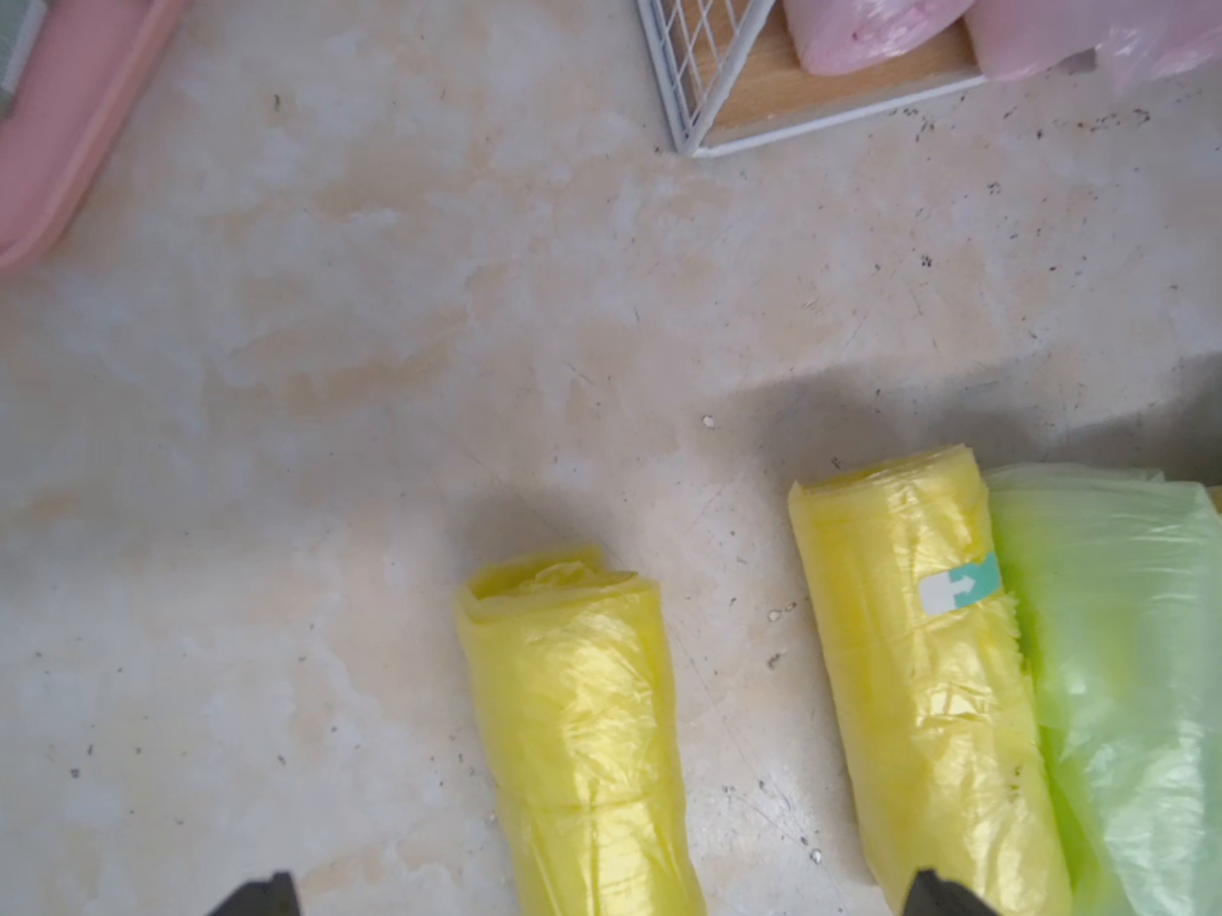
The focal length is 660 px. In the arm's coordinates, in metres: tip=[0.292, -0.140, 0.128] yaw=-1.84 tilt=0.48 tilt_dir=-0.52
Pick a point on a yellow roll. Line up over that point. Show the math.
Yellow roll: at (561, 624)
Going straight down, the gripper lands at: (546, 741)
Gap right in the image ≈ 0.004 m
Gap up in the image ≈ 0.027 m
Image right, in the arm's axes = (cos(yaw), sin(yaw)) = (cos(-1.84), sin(-1.84)) = (-0.266, -0.964)
Image up, in the arm's axes = (-sin(yaw), cos(yaw)) = (0.964, -0.266)
Move = gap right * image right + gap up * image up = 0.004 * (-0.266, -0.964) + 0.027 * (0.964, -0.266) = (0.025, -0.011) m
Target = tip + move = (0.292, -0.140) + (0.025, -0.011) = (0.317, -0.151) m
Length of the move = sqrt(0.025^2 + (-0.011)^2) = 0.027 m
Lined up before the move (within 0.02 m)? 0.027 >= 0.02, so no
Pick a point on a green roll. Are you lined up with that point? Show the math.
Green roll: at (1123, 561)
Going straight down, the gripper lands at: (546, 741)
Gap right in the image ≈ 0.144 m
Gap up in the image ≈ 0.041 m
Image right, in the arm's axes = (cos(yaw), sin(yaw)) = (cos(-1.84), sin(-1.84)) = (-0.266, -0.964)
Image up, in the arm's axes = (-sin(yaw), cos(yaw)) = (0.964, -0.266)
Move = gap right * image right + gap up * image up = 0.144 * (-0.266, -0.964) + 0.041 * (0.964, -0.266) = (0.001, -0.150) m
Target = tip + move = (0.292, -0.140) + (0.001, -0.150) = (0.293, -0.290) m
Length of the move = sqrt(0.001^2 + (-0.150)^2) = 0.150 m
Lined up (within 0.02 m)? 0.150 >= 0.02, so no
